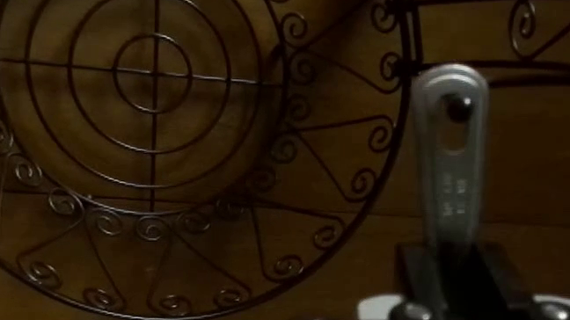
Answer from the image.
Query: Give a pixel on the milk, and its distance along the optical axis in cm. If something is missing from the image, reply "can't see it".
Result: can't see it
Query: Would the flat silver handle make it through a 4 centimeters-wide passage? (Y/N)
If something is missing from the image, reply "can't see it".
Result: Y
